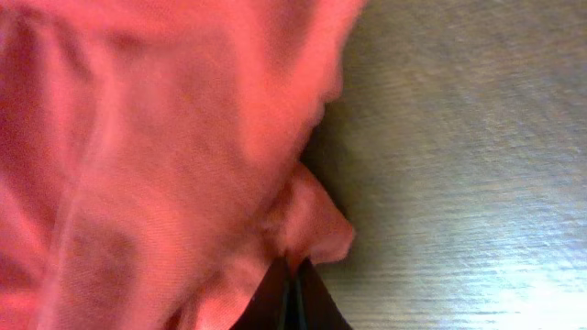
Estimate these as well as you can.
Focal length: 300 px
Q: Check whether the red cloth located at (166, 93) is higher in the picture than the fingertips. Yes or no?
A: Yes
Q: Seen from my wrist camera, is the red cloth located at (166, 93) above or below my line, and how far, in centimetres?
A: Up: 5.1 cm
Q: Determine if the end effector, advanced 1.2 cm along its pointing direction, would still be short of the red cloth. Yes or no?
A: Yes
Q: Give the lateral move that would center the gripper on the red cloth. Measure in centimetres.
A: Left: 4.2 cm
